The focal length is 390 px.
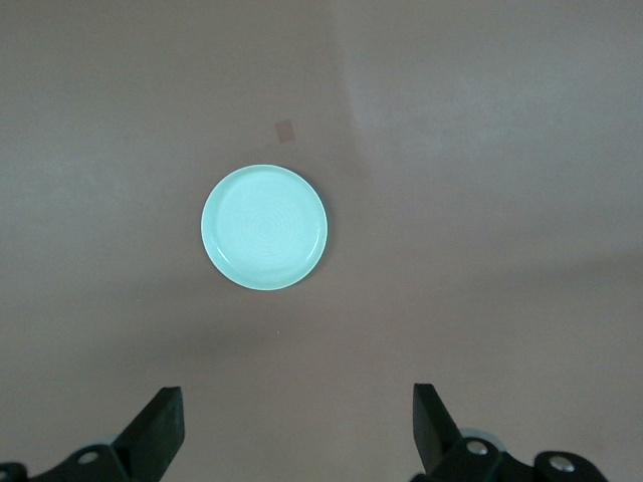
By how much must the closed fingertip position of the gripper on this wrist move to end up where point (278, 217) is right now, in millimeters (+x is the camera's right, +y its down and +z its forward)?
(-58, -104, 416)

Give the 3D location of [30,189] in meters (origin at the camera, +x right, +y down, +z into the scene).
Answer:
(-0.438, -0.084, 0.575)

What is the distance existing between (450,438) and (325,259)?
48.1 centimetres

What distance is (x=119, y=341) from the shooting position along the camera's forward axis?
2.003ft

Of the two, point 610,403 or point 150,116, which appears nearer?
point 150,116

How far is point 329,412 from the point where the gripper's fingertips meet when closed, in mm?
508

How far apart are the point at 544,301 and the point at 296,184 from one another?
41.9cm

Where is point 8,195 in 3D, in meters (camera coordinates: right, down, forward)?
(-0.472, -0.075, 0.576)

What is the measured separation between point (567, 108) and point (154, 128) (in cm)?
59.6

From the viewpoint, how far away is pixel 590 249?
58.2 centimetres

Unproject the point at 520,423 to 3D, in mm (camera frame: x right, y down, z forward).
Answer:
(320, 290, 629)

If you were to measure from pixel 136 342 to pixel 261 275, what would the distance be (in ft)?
0.753

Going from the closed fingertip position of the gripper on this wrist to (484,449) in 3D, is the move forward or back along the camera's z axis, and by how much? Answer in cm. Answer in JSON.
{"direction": "back", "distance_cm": 6.3}

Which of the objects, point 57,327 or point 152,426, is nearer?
point 152,426

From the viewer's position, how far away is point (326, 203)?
57.8 centimetres

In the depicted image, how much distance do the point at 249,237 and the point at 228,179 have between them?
0.091 metres

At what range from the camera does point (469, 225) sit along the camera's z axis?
22.83 inches

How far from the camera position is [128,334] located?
60.9 centimetres

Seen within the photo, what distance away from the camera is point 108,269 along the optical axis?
593 millimetres

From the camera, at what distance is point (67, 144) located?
565 millimetres

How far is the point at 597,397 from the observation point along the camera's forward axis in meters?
0.622

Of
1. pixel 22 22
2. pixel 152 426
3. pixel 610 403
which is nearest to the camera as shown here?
pixel 152 426

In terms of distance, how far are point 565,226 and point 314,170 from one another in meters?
0.382

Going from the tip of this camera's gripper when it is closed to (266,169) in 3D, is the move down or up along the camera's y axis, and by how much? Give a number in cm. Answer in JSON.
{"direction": "up", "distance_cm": 17.3}

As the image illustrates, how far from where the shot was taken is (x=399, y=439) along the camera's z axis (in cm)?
63.4

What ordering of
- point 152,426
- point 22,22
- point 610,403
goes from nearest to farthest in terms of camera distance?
point 152,426, point 22,22, point 610,403

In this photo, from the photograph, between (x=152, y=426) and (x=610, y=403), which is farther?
(x=610, y=403)
